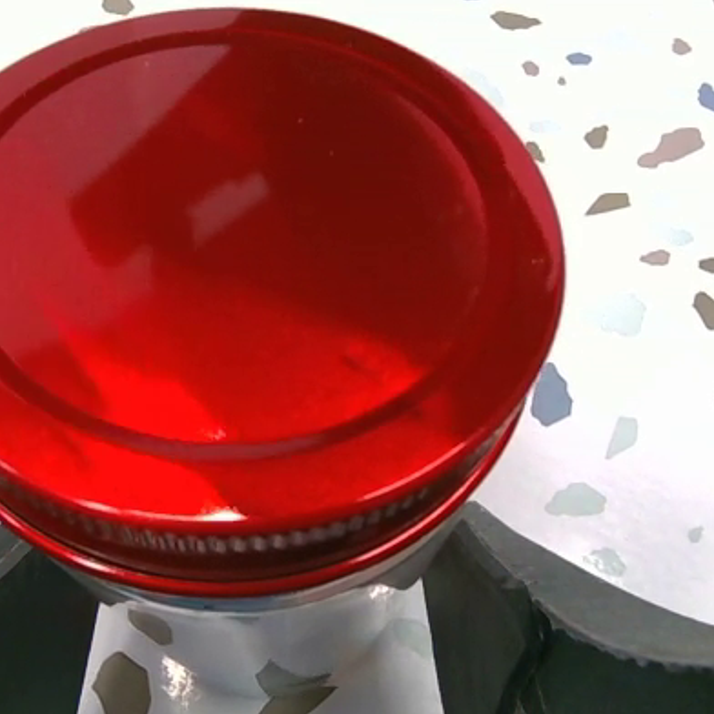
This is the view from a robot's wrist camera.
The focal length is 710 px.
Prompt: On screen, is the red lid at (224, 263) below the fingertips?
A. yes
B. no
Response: B

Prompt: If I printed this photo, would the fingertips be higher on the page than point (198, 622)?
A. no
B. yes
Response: B

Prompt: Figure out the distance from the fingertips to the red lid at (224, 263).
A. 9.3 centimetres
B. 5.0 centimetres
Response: A

